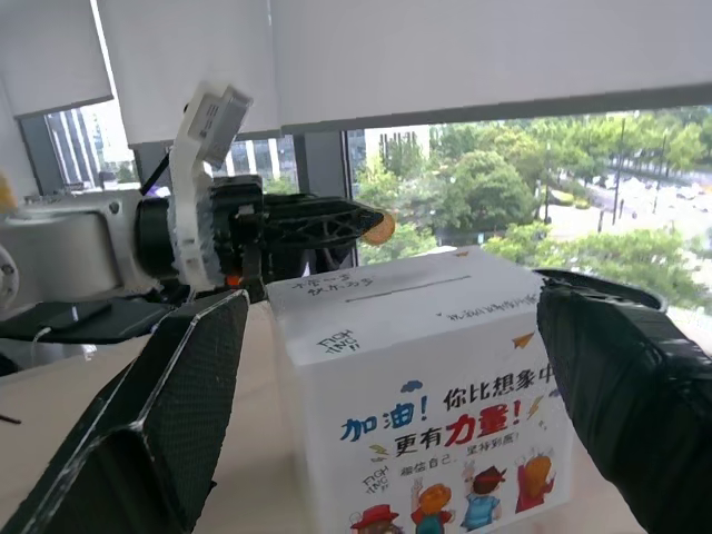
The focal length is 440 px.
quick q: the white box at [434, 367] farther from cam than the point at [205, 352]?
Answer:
Yes
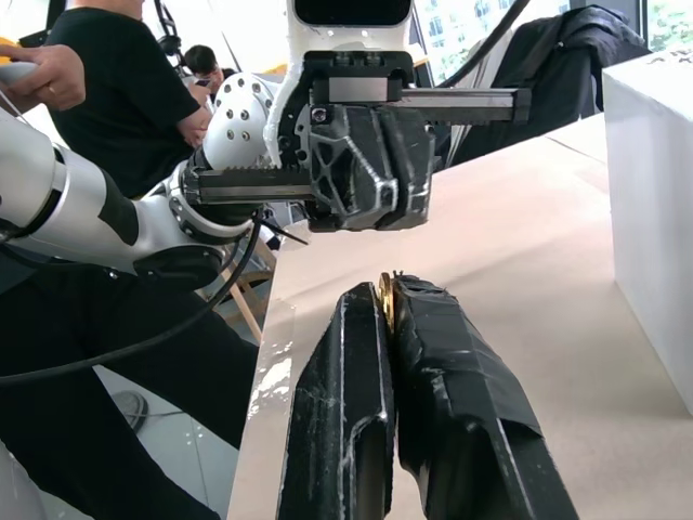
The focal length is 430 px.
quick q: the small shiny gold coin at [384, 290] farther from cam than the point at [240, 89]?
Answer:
No
